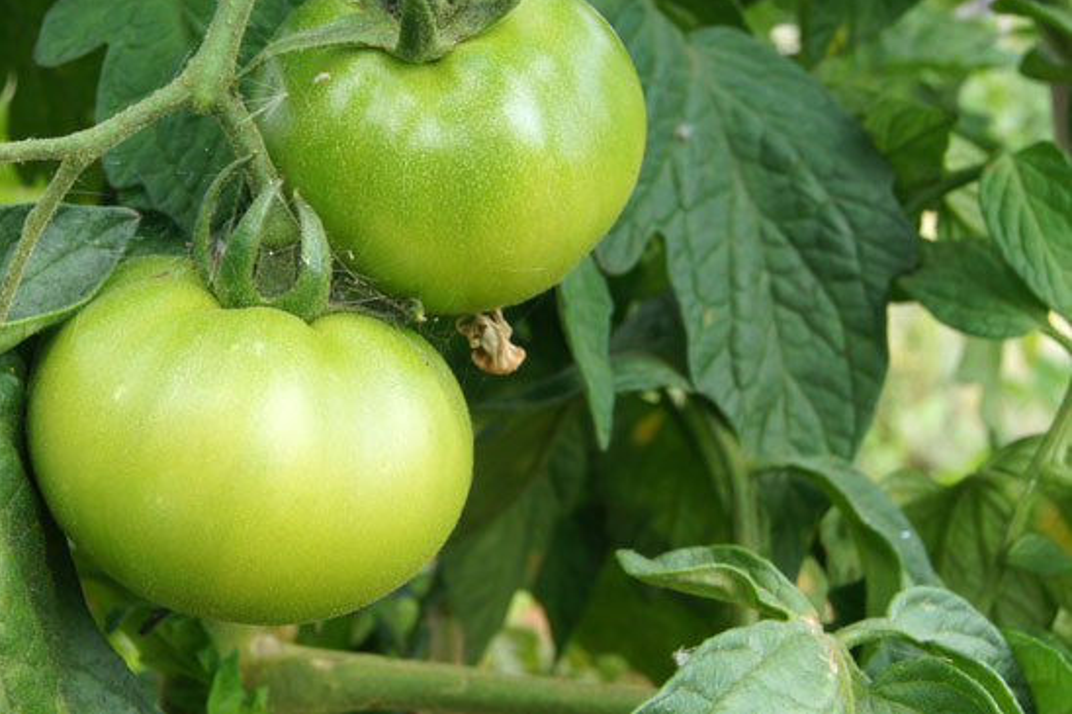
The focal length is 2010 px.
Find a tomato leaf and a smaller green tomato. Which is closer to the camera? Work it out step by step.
Tomato leaf: pixel (763, 235), depth ≈ 44.1 cm
Smaller green tomato: pixel (247, 450), depth ≈ 29.5 cm
Compare the depths: 29.5 < 44.1
Closer to the camera: smaller green tomato
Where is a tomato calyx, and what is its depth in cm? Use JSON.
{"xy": [265, 253], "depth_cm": 32.4}
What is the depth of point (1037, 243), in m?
0.426
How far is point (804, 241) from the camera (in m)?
0.441
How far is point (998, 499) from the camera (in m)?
0.446
